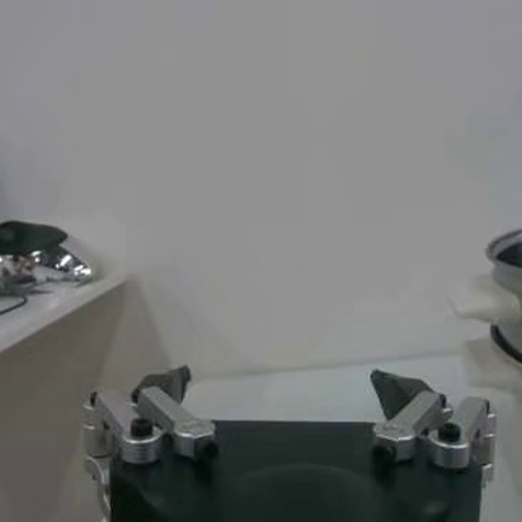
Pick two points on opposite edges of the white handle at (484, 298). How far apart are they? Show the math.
Real size ≈ 4.9 cm
Endpoints: (450, 298), (517, 298)
Apparent size = 517 − 450 = 67 px
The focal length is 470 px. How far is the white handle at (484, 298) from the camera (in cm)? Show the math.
Distance from the camera = focal length × real size ÷ apparent size = 470 × 4.9 ÷ 67 = 34.4 cm
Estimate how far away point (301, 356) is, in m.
0.764
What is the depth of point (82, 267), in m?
0.723
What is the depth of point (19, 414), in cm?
87.7
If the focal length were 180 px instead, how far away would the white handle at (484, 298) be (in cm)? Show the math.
Distance from the camera = focal length × real size ÷ apparent size = 180 × 4.9 ÷ 67 = 13.2 cm
